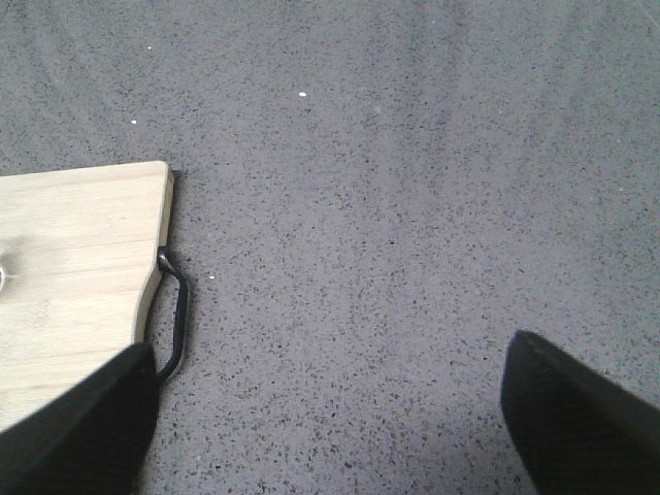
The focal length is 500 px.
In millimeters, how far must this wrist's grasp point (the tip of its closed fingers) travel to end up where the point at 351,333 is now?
215

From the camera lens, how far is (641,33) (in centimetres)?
49.1

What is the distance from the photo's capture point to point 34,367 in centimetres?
30.8

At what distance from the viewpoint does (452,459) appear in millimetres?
284

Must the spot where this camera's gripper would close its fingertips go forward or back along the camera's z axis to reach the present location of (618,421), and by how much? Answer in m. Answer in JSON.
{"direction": "back", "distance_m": 0.040}

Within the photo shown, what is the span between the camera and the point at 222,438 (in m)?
0.30

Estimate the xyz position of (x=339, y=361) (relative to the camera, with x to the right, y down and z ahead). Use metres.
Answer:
(0.004, 0.079, 0.319)

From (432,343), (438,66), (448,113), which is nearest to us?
(432,343)

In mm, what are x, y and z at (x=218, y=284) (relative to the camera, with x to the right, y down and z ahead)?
(-82, 33, 356)

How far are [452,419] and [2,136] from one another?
17.48 inches

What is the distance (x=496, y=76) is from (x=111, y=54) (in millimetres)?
381

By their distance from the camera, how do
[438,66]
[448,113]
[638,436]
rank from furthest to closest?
1. [438,66]
2. [448,113]
3. [638,436]

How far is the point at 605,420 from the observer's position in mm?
78

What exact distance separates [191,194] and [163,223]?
41mm

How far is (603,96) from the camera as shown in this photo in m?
0.44

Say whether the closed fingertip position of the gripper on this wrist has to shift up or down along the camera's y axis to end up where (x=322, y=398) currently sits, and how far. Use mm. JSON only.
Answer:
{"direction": "down", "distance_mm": 66}

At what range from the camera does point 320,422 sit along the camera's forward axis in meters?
0.30

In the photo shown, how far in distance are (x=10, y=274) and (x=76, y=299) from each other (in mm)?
56

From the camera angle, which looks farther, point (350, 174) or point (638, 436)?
point (350, 174)

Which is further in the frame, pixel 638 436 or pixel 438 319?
pixel 438 319

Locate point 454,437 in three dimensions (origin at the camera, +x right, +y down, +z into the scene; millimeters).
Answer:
(69, 115, 290)

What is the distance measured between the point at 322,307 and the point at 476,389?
0.11 m

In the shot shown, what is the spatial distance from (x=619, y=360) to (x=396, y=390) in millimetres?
137

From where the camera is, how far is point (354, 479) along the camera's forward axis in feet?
0.92

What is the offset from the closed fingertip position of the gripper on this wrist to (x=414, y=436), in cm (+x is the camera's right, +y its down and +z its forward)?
(4.5, 8.3, 17.4)

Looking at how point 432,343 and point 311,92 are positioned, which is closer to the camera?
point 432,343

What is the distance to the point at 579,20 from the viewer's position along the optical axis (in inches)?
20.01
